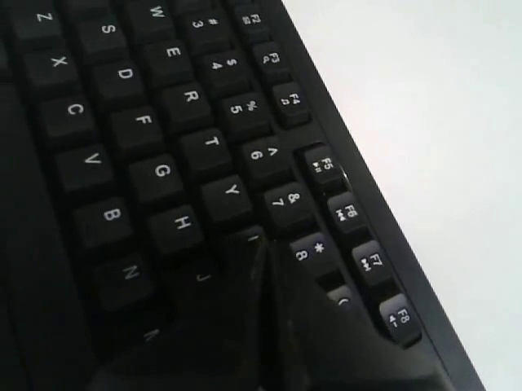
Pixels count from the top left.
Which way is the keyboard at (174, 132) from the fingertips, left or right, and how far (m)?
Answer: Around 0.031 m to the left.
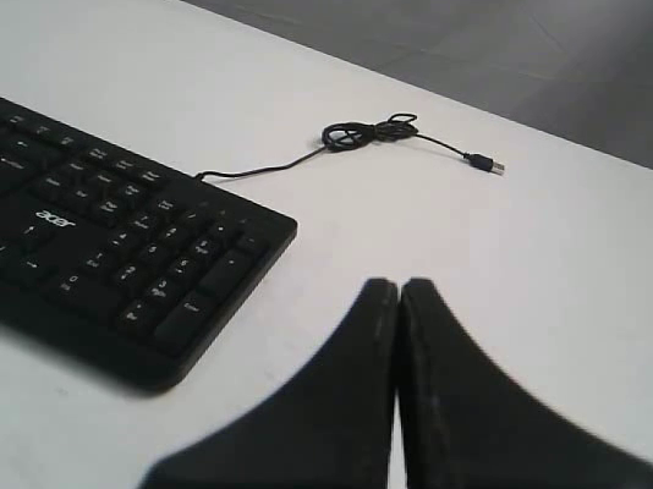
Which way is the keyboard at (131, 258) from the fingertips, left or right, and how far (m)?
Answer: Around 0.140 m to the left.
